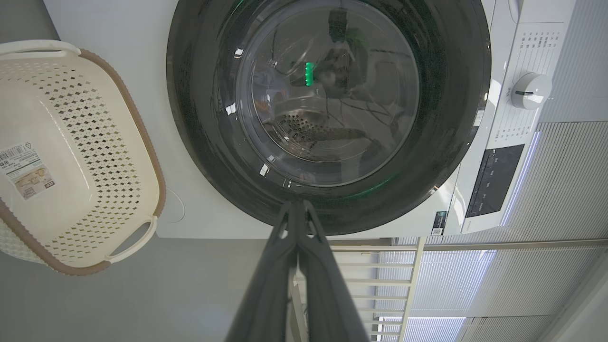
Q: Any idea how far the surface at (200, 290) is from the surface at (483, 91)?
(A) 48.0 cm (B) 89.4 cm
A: (B) 89.4 cm
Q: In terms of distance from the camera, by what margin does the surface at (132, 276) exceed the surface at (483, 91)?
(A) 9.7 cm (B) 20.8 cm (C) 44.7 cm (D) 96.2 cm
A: (B) 20.8 cm
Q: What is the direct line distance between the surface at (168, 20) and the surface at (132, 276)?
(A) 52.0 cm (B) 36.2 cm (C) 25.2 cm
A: (A) 52.0 cm
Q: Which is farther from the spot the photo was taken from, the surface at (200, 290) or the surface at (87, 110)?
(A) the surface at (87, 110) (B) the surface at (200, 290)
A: (B) the surface at (200, 290)
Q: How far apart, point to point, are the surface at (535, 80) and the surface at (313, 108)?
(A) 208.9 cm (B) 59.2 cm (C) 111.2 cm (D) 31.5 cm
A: (D) 31.5 cm
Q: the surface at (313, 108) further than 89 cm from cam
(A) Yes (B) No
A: (B) No
